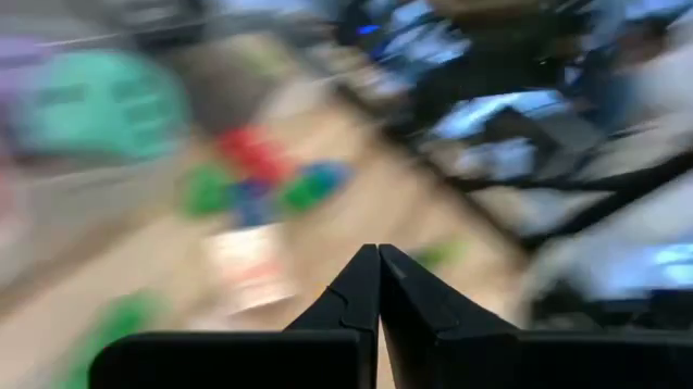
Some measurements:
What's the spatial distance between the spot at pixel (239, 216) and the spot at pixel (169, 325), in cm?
Estimated: 15.5 centimetres.
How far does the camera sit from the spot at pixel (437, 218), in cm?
69.4 centimetres.
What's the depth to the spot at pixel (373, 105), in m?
Somewhere near 0.804 metres.
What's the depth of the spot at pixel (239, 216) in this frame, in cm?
That's 45.1 centimetres.
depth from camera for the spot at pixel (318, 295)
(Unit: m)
About 0.445 metres from the camera.
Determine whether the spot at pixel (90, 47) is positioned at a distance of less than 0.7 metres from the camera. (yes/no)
Yes.
